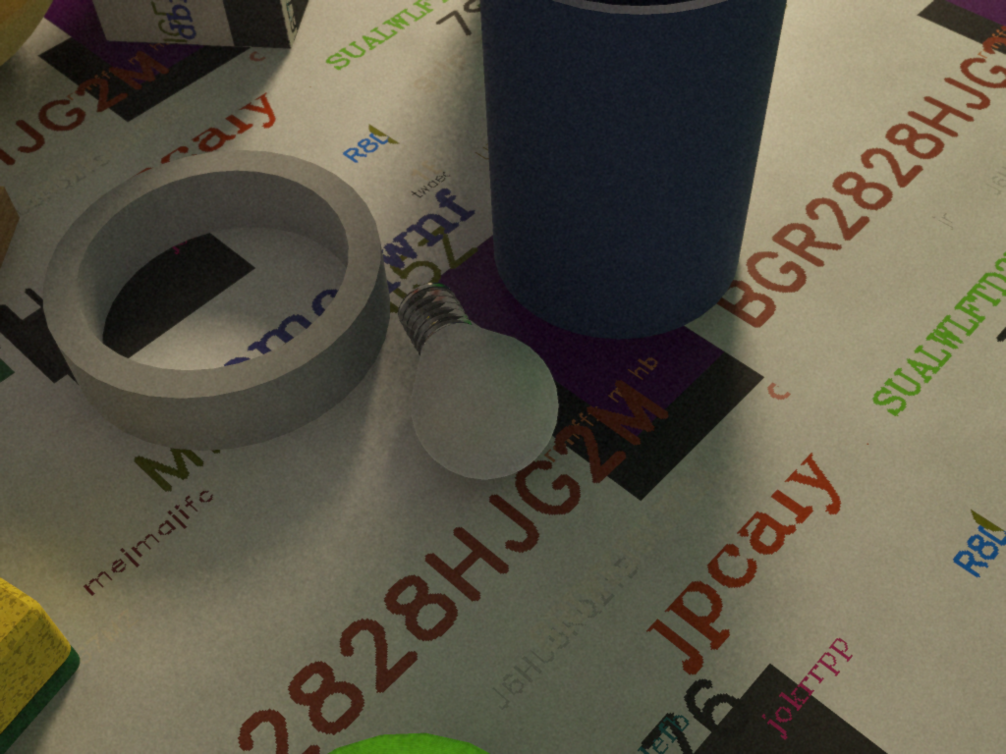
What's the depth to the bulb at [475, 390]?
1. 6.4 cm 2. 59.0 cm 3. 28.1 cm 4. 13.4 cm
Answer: 3. 28.1 cm
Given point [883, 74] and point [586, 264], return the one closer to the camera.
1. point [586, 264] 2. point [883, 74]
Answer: 1. point [586, 264]
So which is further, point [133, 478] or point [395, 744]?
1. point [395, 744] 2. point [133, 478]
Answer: 2. point [133, 478]
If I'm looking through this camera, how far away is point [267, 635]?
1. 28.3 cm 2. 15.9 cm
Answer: 1. 28.3 cm
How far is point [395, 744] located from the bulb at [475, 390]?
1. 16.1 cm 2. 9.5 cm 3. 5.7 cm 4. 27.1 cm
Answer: 2. 9.5 cm
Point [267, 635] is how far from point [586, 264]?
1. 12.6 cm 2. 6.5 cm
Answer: 1. 12.6 cm
